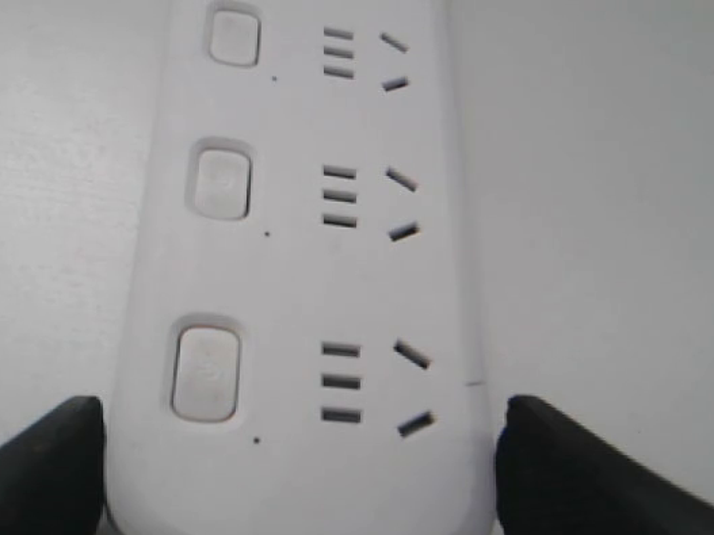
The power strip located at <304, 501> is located 1.1 centimeters from the end effector's fingertips.
